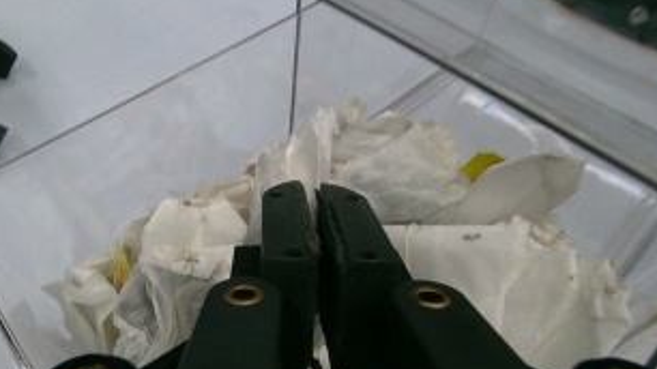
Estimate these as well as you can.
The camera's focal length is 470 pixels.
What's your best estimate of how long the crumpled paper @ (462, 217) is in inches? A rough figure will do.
2
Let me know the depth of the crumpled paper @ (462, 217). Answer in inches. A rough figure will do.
6
